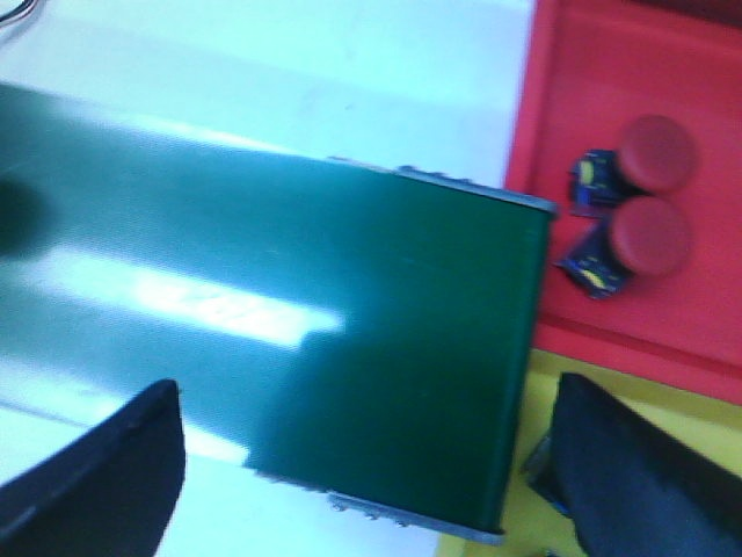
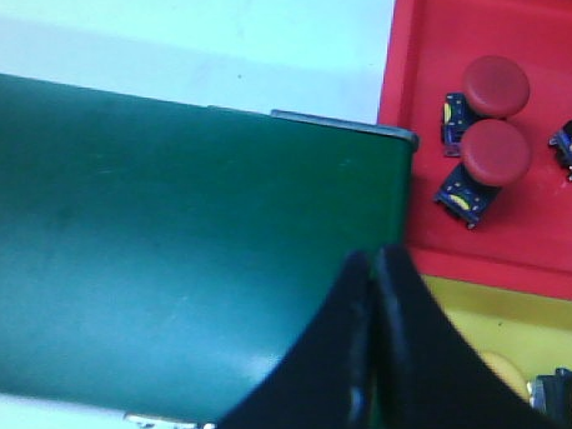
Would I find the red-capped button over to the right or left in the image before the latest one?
Right

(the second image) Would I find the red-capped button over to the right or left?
Right

